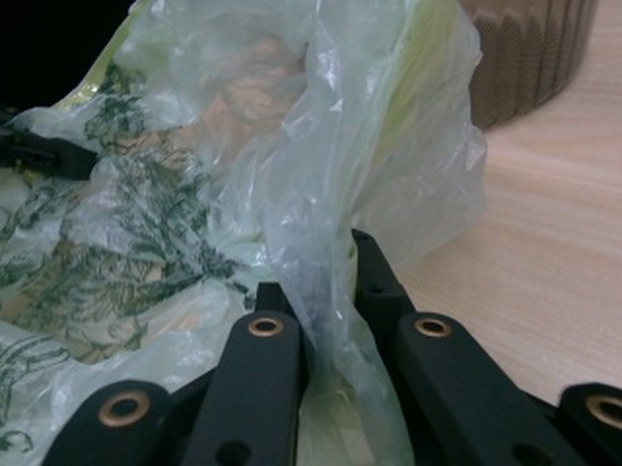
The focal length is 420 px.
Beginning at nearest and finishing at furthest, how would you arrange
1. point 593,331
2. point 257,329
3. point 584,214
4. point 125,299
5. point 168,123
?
point 257,329
point 593,331
point 584,214
point 125,299
point 168,123

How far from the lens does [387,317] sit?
0.256 ft

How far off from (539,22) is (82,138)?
0.753 feet

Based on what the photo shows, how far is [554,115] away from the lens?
0.209m

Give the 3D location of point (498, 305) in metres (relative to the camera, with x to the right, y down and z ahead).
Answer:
(0.064, 0.025, 0.147)

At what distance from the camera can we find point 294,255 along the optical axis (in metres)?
0.085

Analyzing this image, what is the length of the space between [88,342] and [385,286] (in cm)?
14.8

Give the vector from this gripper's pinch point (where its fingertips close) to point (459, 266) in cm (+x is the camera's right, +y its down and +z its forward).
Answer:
(5.3, 0.6, 4.9)

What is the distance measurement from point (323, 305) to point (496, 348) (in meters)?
0.085

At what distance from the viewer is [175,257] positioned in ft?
0.640

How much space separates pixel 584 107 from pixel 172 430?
0.755 feet

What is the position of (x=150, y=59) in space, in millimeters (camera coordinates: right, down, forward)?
(-86, -93, 220)

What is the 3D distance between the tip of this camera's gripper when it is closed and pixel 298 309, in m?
0.034

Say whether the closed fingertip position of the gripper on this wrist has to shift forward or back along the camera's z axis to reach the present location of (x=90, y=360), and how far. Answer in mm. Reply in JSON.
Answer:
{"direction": "forward", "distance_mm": 54}

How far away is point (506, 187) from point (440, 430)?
152 millimetres

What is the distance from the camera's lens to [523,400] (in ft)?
0.185

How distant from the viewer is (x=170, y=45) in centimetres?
21.7

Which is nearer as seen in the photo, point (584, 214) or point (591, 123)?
point (584, 214)

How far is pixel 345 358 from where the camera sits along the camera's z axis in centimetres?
7.3

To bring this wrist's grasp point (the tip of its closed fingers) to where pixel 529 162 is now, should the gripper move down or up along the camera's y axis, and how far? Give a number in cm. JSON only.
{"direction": "up", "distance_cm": 3.8}

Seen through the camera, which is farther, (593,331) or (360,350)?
(593,331)

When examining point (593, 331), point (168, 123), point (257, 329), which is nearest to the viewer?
point (257, 329)

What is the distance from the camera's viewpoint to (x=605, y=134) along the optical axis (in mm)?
191

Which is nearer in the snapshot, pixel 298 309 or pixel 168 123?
pixel 298 309

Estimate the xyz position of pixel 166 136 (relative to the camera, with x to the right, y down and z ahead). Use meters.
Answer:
(-0.077, -0.051, 0.220)

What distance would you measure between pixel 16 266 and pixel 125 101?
0.102m

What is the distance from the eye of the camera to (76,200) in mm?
221
